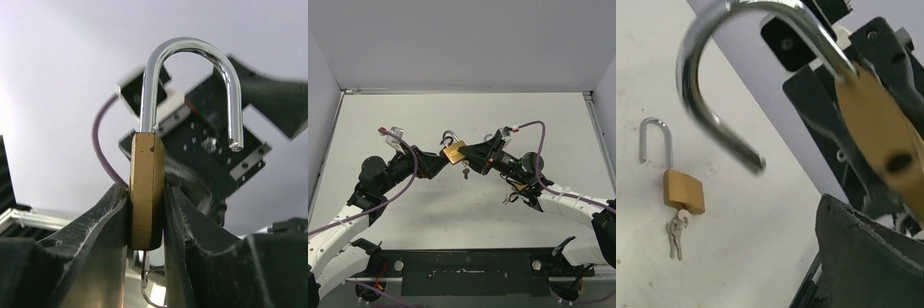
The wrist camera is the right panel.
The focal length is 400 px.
Is the smaller brass padlock located at (683, 188) out past 90 centimetres from the camera? Return a boolean.
Answer: False
Can you tell me which is farther away, point (856, 191) or point (663, 108)?
Answer: Point (663, 108).
distance from camera to point (646, 265)?
Answer: Around 40.5 centimetres.
Point (624, 46) vs point (703, 70): is the first one farther from the camera? Return a boolean.
Answer: False
How far back from the lens is point (798, 83)?
Answer: Around 25.4 centimetres.
From where this photo was taken, how far away is point (880, 232)?
Answer: Around 10.8 centimetres.
Determine the distance from point (646, 265) to the smaller brass padlock located at (683, 188).
Answer: Around 11.1 centimetres.
Measure point (663, 108) to point (798, 83), straight line.
Answer: Around 34.9 centimetres.
